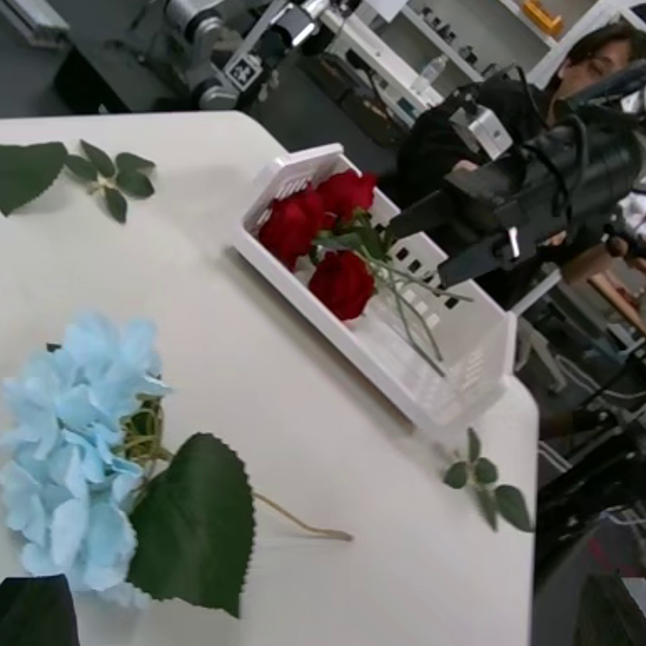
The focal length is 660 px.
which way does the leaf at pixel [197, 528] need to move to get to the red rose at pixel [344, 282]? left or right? right
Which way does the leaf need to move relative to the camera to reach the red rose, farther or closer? farther
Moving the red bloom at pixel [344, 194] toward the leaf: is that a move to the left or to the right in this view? left
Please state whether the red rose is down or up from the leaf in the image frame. up
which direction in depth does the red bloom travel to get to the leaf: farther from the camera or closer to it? closer
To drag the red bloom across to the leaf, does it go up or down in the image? down
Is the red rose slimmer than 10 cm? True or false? true
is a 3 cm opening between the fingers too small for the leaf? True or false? true
